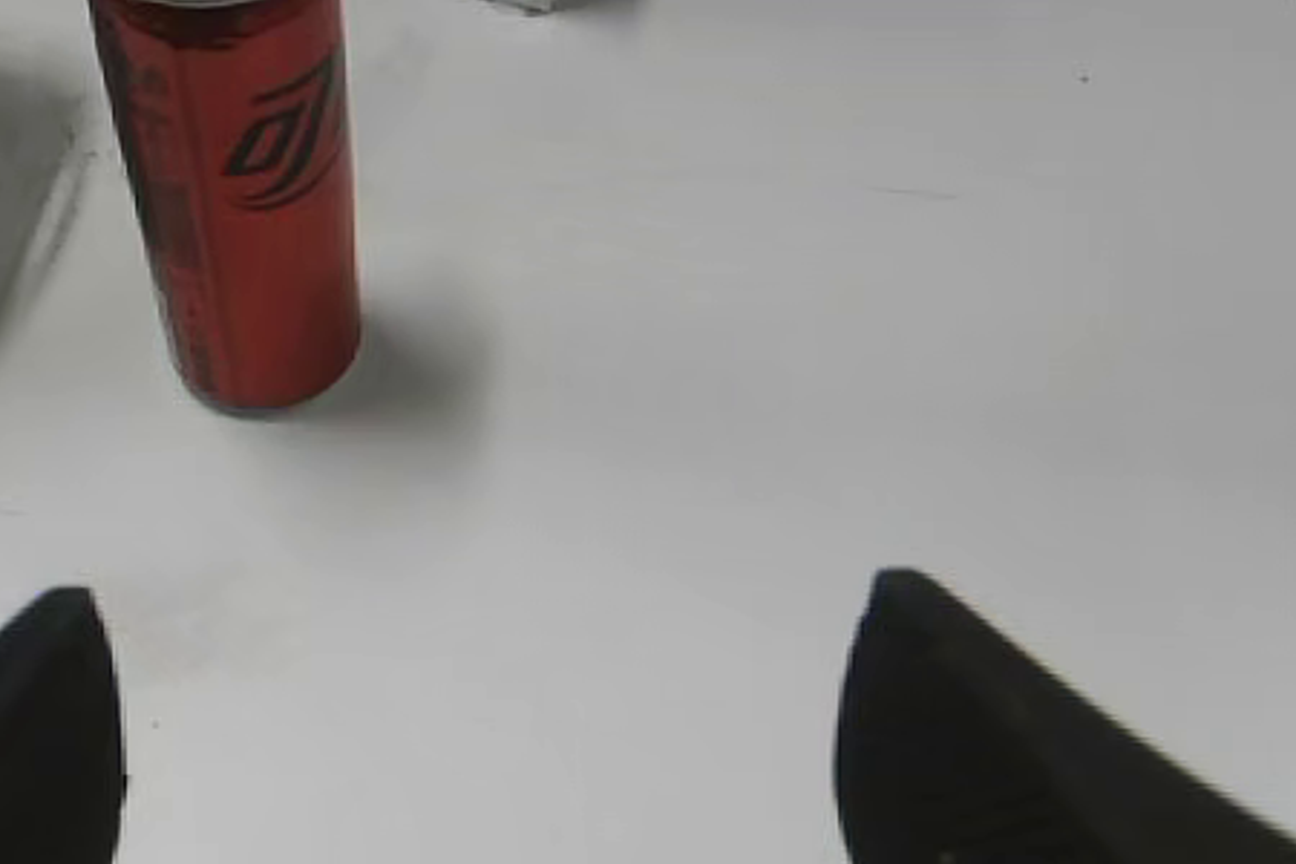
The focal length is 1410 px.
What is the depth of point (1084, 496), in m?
0.36
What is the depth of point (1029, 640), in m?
0.33
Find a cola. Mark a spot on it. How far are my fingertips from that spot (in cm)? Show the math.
Where the fingertips would meet: at (488, 697), depth ≈ 12.1 cm
Cola: at (228, 133), depth ≈ 30.5 cm
Ahead = object depth − fingertip depth = 30.5 − 12.1 = 18.4 cm
Right of the fingertips ≈ -5.8 cm
Down from the fingertips ≈ -8.3 cm
Straight-line distance = √(ahead² + right² + down²) = √(18.4² + (-5.8)² + (-8.3)²) = 21.0 cm
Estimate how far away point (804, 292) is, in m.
0.40
